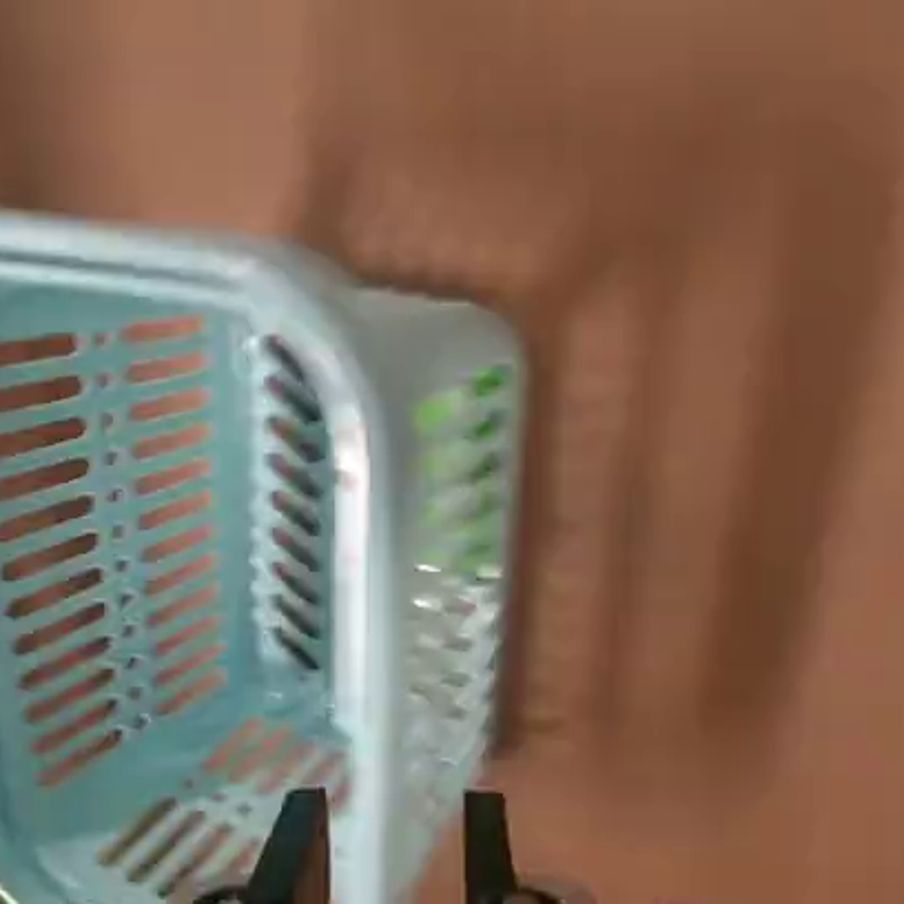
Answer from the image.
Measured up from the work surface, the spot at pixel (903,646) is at 0.0 centimeters.
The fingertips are 25.8 centimeters off the work surface.
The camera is 36.6 centimeters above the work surface.
